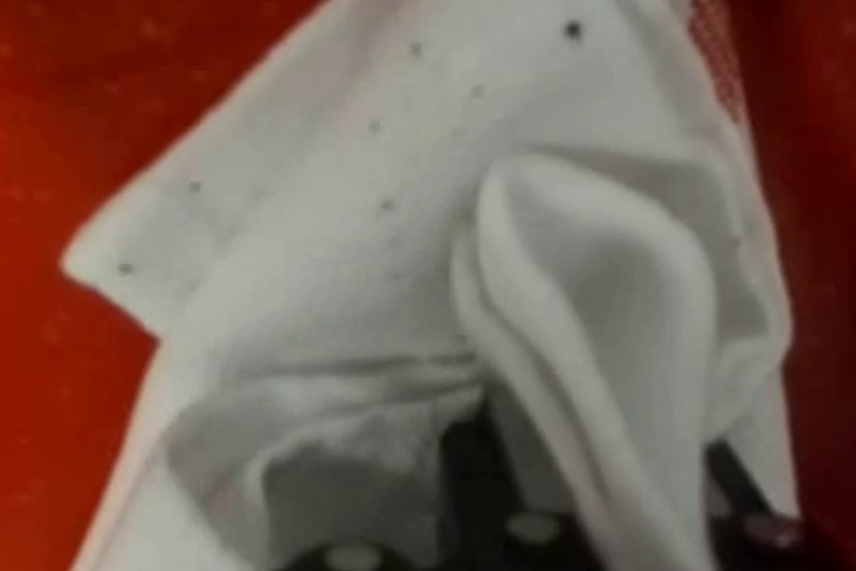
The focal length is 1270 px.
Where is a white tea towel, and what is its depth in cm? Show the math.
Pixel: (449, 214)
Edges: (66, 260), (776, 253)
Size in pixels = √((776 - 66)² + (260 - 253)²) = 710 px
Physical size ≈ 9.3 cm
Depth = focal length · physical size / size in pixels = 1270 · 9.3 / 710 = 16.6 cm
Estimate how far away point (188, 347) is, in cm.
16.4
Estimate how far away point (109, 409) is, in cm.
18.8
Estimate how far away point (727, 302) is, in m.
0.152
